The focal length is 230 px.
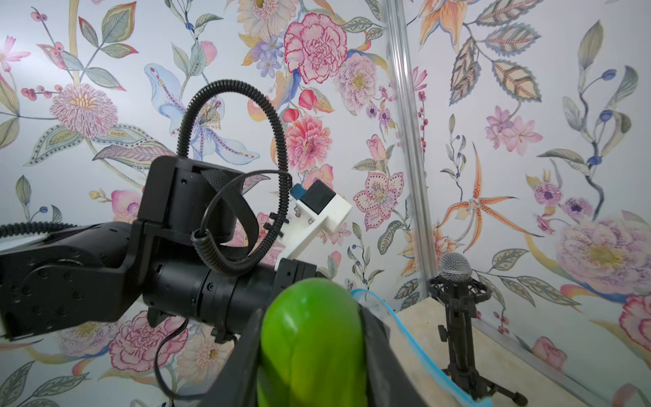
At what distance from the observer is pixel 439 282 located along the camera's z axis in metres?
0.420

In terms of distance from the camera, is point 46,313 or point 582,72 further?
point 582,72

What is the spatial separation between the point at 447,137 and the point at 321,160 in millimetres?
308

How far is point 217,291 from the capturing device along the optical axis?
0.174 m

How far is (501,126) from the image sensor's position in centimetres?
42.6

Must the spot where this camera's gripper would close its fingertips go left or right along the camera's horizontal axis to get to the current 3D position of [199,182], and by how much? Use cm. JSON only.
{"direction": "left", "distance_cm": 8.8}

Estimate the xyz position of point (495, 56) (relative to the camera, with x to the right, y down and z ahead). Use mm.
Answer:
(321, -234, 411)

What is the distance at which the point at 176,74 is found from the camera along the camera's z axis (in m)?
0.481

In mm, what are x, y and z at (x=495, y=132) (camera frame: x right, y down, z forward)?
(344, -113, 440)

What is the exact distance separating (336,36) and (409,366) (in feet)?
2.388

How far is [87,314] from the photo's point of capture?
0.154 m

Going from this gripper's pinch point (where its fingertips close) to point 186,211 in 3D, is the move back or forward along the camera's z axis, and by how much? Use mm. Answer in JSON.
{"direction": "forward", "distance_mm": 69}

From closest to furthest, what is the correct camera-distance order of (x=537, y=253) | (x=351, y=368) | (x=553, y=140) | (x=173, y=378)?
(x=351, y=368), (x=553, y=140), (x=537, y=253), (x=173, y=378)

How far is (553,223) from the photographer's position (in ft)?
1.259

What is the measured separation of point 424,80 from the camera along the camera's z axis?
568 millimetres

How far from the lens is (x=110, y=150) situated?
46.0cm

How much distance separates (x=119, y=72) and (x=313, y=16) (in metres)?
0.433

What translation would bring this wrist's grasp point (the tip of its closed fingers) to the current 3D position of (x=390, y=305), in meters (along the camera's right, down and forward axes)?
(0.218, 0.260, 0.594)

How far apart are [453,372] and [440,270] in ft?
0.488

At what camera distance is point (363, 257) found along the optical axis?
65.5cm

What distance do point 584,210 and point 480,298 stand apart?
0.641ft

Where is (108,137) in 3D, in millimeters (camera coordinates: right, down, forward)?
(-421, -109, 457)

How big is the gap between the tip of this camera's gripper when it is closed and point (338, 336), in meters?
0.017

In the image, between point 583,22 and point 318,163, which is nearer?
point 583,22

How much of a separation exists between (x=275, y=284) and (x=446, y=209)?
0.572 m

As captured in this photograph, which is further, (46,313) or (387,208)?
(387,208)

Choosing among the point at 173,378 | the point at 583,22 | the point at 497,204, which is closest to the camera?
the point at 583,22
